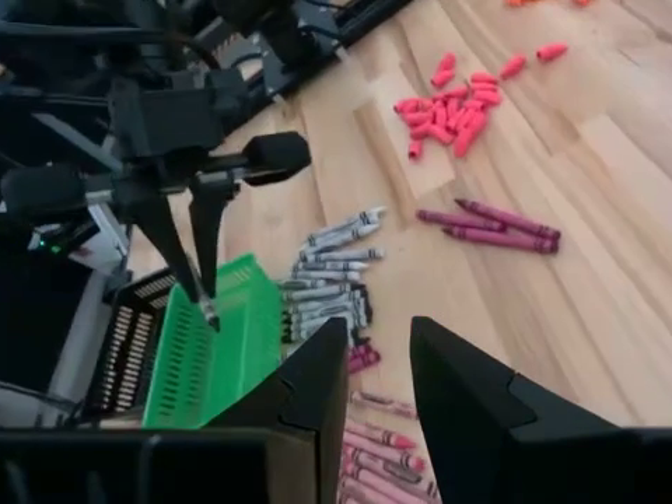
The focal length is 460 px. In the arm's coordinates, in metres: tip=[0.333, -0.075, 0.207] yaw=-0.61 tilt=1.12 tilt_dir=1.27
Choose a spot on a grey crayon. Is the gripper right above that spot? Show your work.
Grey crayon: at (319, 275)
Going straight down, the gripper lands at: (562, 488)
Offset right in the picture: about -0.156 m
Offset up in the picture: about 0.194 m
Picture right, in the arm's axes = (cos(yaw), sin(yaw)) = (cos(-0.61), sin(-0.61)) = (0.820, -0.573)
Picture up, in the arm's axes = (-sin(yaw), cos(yaw)) = (0.573, 0.820)
Move = offset right * picture right + offset up * picture up = -0.156 * (0.820, -0.573) + 0.194 * (0.573, 0.820) = (-0.017, 0.248) m
Goal = tip + move = (0.333, -0.075) + (-0.017, 0.248) = (0.316, 0.173) m
Length of the move = sqrt((-0.017)^2 + 0.248^2) = 0.249 m
Lined up (within 0.02 m)? 0.249 >= 0.02, so no
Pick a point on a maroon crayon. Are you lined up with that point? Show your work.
Maroon crayon: at (485, 210)
Going straight down, the gripper lands at: (562, 488)
Offset right in the picture: about 0.002 m
Offset up in the picture: about 0.195 m
Picture right, in the arm's axes = (cos(yaw), sin(yaw)) = (cos(-0.61), sin(-0.61)) = (0.820, -0.573)
Picture up, in the arm's axes = (-sin(yaw), cos(yaw)) = (0.573, 0.820)
Move = offset right * picture right + offset up * picture up = 0.002 * (0.820, -0.573) + 0.195 * (0.573, 0.820) = (0.113, 0.159) m
Goal = tip + move = (0.333, -0.075) + (0.113, 0.159) = (0.446, 0.084) m
Length of the move = sqrt(0.113^2 + 0.159^2) = 0.195 m
Lined up (within 0.02 m)? 0.195 >= 0.02, so no
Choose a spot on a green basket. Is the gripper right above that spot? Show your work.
Green basket: at (210, 368)
Going straight down, the gripper lands at: (562, 488)
Offset right in the picture: about -0.288 m
Offset up in the picture: about 0.135 m
Picture right, in the arm's axes = (cos(yaw), sin(yaw)) = (cos(-0.61), sin(-0.61)) = (0.820, -0.573)
Picture up, in the arm's axes = (-sin(yaw), cos(yaw)) = (0.573, 0.820)
Move = offset right * picture right + offset up * picture up = -0.288 * (0.820, -0.573) + 0.135 * (0.573, 0.820) = (-0.159, 0.276) m
Goal = tip + move = (0.333, -0.075) + (-0.159, 0.276) = (0.174, 0.201) m
Length of the move = sqrt((-0.159)^2 + 0.276^2) = 0.319 m
Lined up (within 0.02 m)? 0.319 >= 0.02, so no
